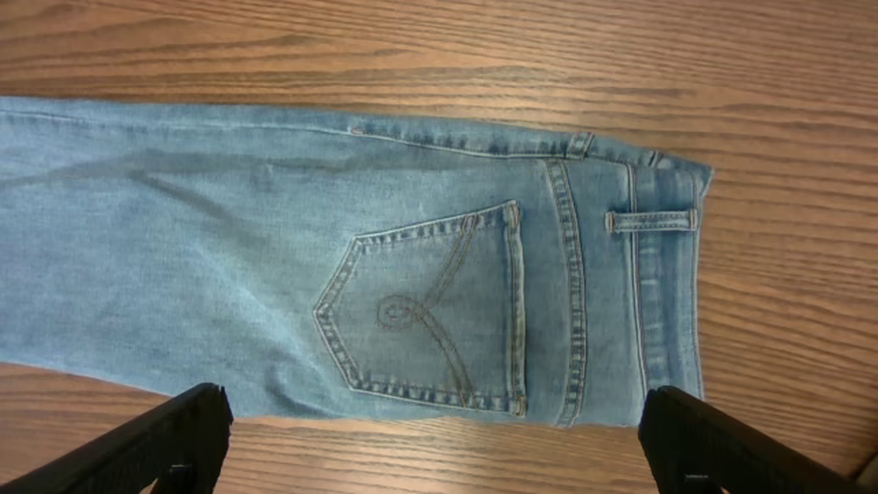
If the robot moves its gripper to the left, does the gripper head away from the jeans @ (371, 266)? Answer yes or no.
No
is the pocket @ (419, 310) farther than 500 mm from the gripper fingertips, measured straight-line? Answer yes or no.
No
